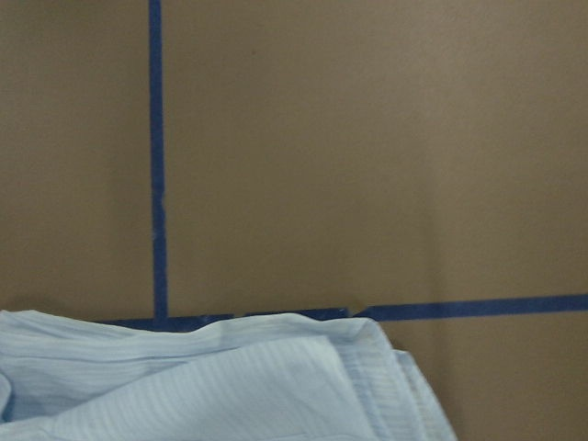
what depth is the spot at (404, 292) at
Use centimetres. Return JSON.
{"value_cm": 26.2}
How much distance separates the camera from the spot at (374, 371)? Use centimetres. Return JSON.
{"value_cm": 25.6}
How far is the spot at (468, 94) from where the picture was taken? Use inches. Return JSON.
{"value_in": 10.8}
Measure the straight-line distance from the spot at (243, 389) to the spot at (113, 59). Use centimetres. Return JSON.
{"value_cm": 25.1}
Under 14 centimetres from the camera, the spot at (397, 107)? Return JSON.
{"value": false}
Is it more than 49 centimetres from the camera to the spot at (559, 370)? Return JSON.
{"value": false}
